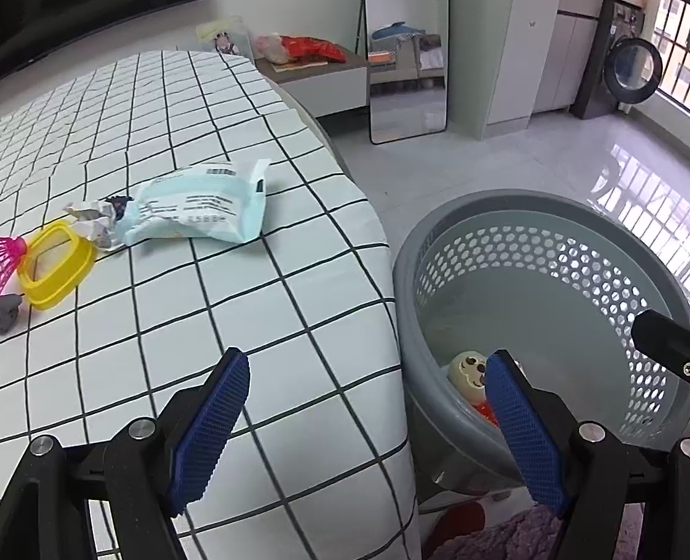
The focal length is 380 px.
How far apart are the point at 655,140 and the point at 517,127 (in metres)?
1.275

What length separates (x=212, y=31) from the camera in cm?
113.7

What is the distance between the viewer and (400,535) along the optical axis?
0.144m

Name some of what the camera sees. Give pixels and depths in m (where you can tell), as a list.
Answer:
- grey perforated basket (503, 200): 0.316 m
- yellow plastic tub (55, 265)
- crumpled foil wrapper (88, 216): 0.219 m
- checked bed sheet (131, 385): 0.178 m
- pale blue wrapper (194, 209): 0.215 m

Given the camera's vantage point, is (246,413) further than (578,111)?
No

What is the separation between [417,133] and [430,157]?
0.625 ft

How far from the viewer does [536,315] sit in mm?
395

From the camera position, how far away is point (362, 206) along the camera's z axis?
10.06 inches

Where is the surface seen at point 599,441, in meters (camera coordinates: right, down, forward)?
(0.055, 0.037, 0.064)

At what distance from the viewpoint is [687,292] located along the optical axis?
108.4cm

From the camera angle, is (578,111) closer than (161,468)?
No

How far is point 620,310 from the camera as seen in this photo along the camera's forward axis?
0.304 metres

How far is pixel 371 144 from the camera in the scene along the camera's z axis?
5.234ft

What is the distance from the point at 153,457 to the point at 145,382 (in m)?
0.128

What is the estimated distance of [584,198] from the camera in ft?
4.575

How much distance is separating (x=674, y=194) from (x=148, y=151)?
7.640ft

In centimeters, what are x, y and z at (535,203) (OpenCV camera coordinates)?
(17.8, -7.0, 31.9)

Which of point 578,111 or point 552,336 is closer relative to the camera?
point 552,336
